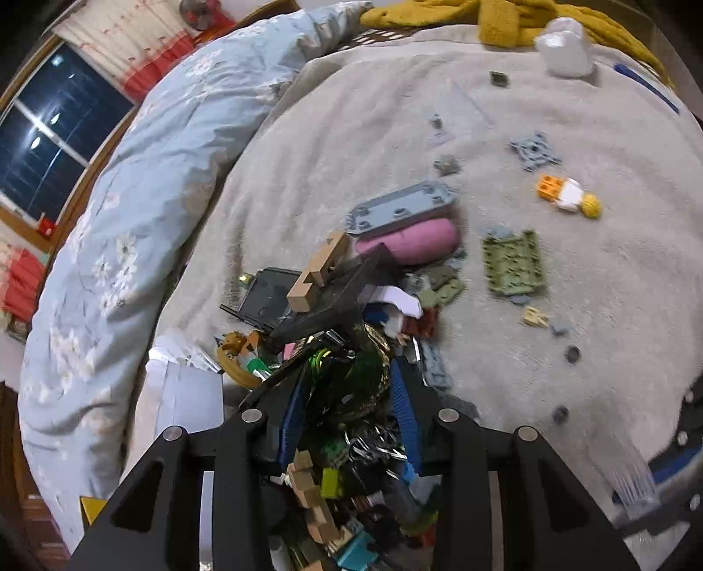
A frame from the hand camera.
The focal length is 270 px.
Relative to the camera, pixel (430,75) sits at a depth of 22.1 centimetres.
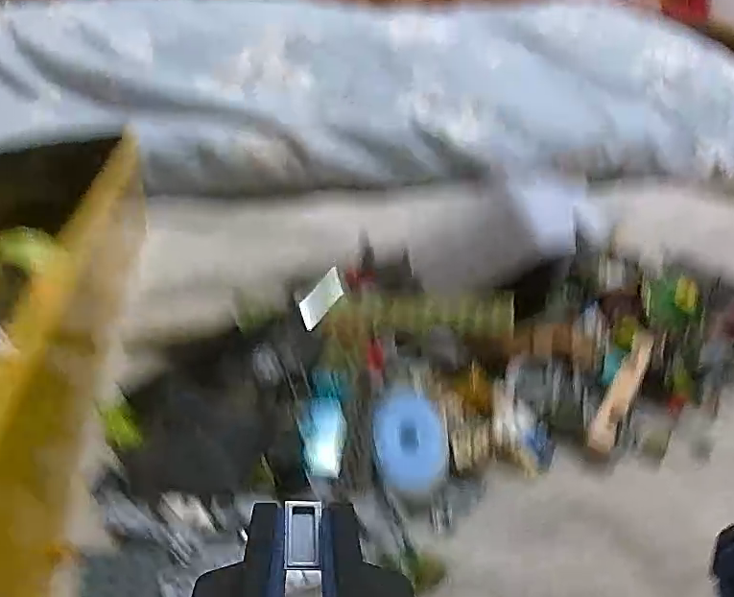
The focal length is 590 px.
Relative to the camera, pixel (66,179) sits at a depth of 42.9 centimetres.
